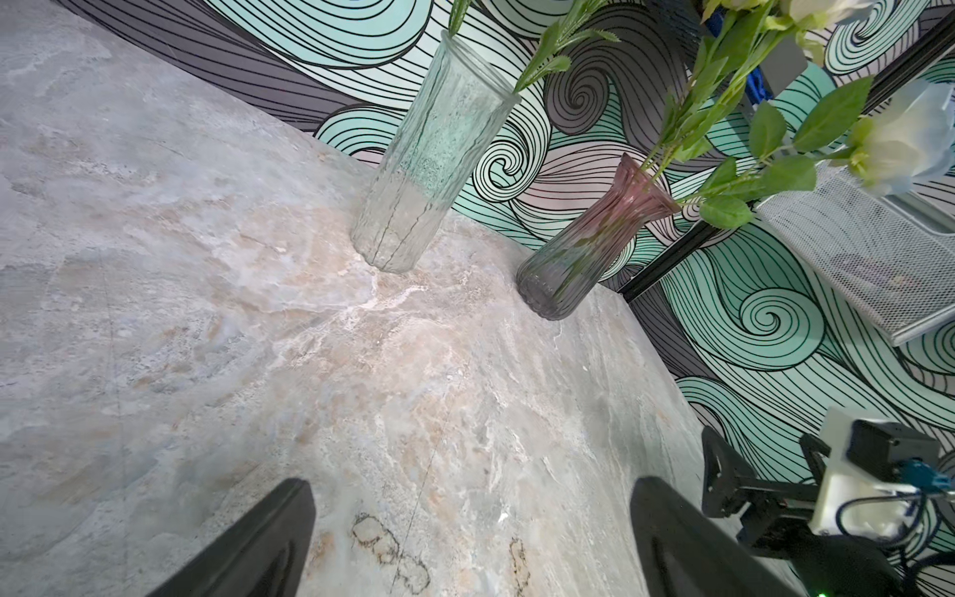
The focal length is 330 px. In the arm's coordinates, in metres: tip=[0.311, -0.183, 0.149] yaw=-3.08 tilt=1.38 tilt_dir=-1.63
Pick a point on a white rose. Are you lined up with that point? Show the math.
White rose: pixel (813, 17)
Spot straight below the gripper: below the image
Gap right in the image ~ 0.179 m
Gap up in the image ~ 0.309 m
Image right, in the arm's axes = (cos(yaw), sin(yaw)) = (cos(-3.08), sin(-3.08)) = (-0.998, -0.062)
Image up, in the arm's axes = (-sin(yaw), cos(yaw)) = (0.062, -0.998)
Move = gap right * image right + gap up * image up = 0.179 * (-0.998, -0.062) + 0.309 * (0.062, -0.998) = (-0.159, -0.319) m
New position = tip + move = (0.311, -0.183) + (-0.159, -0.319) = (0.152, -0.502) m
Distance to move = sqrt((-0.159)**2 + (-0.319)**2) = 0.356 m
Lined up (within 0.02 m)? 0.356 >= 0.02, so no
